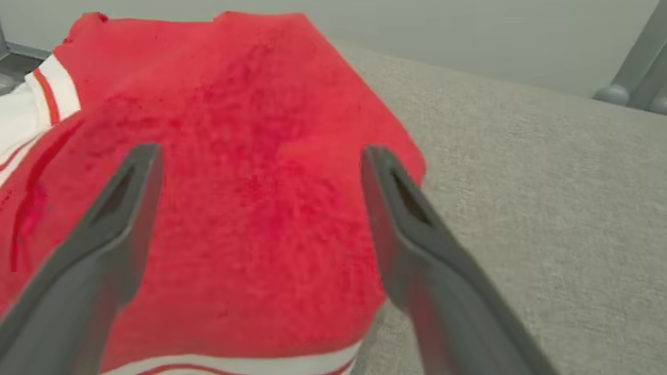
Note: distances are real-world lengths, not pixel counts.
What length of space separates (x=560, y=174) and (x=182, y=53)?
0.753ft

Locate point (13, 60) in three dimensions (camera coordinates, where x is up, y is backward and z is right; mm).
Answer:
(230, -796, -580)

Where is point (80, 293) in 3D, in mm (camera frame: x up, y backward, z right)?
(-16, -68, -37)

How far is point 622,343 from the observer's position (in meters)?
0.23

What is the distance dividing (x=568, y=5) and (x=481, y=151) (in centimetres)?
41.4

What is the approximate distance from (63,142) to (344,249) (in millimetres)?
94

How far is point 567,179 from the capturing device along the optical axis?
0.30 m

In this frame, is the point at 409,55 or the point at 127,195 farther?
the point at 409,55

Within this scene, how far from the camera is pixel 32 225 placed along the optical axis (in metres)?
0.14

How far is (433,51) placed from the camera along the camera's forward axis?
680 mm

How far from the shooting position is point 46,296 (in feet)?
0.21

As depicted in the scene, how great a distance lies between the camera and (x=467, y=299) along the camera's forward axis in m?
0.08

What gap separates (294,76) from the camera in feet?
0.62

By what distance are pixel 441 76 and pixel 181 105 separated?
27.1cm

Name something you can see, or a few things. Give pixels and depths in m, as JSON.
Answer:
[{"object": "garment", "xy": [247, 211], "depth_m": 0.153}]

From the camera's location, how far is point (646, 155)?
33.7 cm

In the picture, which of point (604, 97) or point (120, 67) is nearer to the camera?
point (120, 67)

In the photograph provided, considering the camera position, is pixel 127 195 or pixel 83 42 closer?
pixel 127 195
